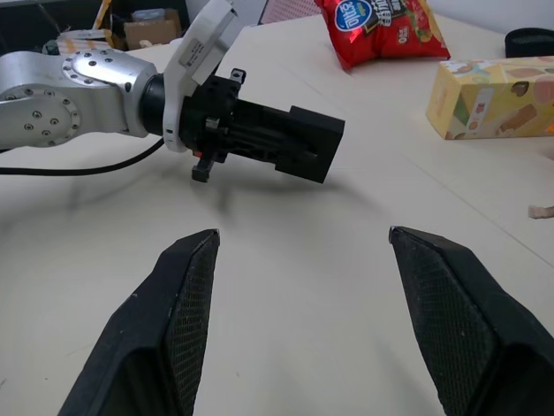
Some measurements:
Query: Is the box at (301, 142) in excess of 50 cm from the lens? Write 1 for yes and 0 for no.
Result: 0
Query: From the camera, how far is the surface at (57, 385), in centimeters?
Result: Its depth is about 20.0 cm.
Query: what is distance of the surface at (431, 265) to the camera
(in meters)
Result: Estimated at 0.079 m.
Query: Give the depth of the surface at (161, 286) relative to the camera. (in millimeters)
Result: Roughly 68 mm.
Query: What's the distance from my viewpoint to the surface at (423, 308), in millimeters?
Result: It's about 83 mm away.
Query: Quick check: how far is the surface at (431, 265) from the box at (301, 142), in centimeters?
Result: 20.1 cm or so.
